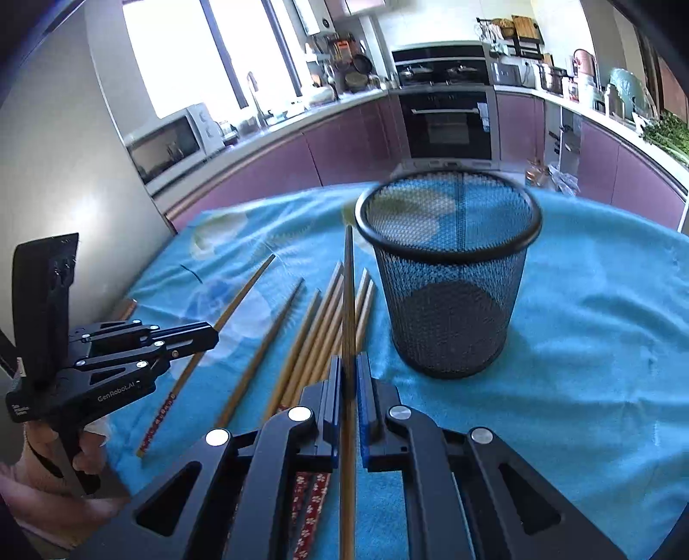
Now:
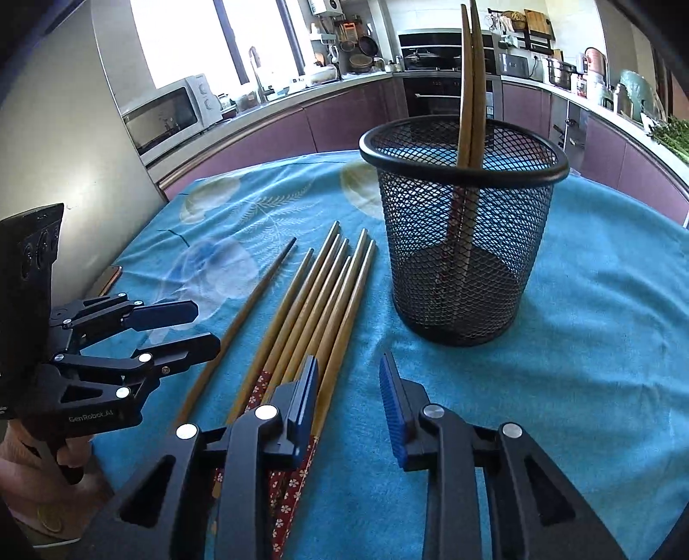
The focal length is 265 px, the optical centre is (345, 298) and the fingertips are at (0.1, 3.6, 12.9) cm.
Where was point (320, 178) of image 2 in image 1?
[322, 215]
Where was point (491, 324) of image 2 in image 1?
[480, 356]
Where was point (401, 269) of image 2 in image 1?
[397, 311]
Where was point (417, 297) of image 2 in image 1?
[412, 335]
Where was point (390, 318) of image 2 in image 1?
[390, 356]
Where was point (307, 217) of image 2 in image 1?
[312, 256]
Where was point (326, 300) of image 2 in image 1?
[333, 339]
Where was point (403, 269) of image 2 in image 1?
[398, 310]
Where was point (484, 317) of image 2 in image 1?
[473, 350]
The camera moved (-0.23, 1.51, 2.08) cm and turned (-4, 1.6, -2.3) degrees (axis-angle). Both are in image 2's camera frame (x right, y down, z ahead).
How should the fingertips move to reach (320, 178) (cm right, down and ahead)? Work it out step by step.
Match in image 1: (322, 215)
Lens distortion: too large to triangulate
Estimated depth ≈ 28.6 cm
Right of the camera ≈ -3.0 cm
Down from the camera ≈ -14.0 cm
From the fingertips = (right, down, depth) − fingertips = (-3.0, -14.0, 28.6) − (0.1, 3.6, 12.9) = (-3.1, -17.6, 15.7) cm
Between the fingers? no
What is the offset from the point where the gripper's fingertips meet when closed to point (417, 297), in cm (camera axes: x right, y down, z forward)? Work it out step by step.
Match in image 1: (412, 335)
Lens distortion: too large to triangulate
Estimated depth ≈ 12.5 cm
Right of the camera = (x − centre x) × depth ÷ focal length = (417 − 345) × 12.5 ÷ 265 = 3.4 cm
Down from the camera = (y − centre y) × depth ÷ focal length = (297 − 298) × 12.5 ÷ 265 = 0.0 cm
From the fingertips = (right, down, depth) − fingertips = (3.4, 0.0, 12.5) − (0.1, 3.6, 12.9) = (3.3, -3.6, -0.4) cm
Between the fingers? no
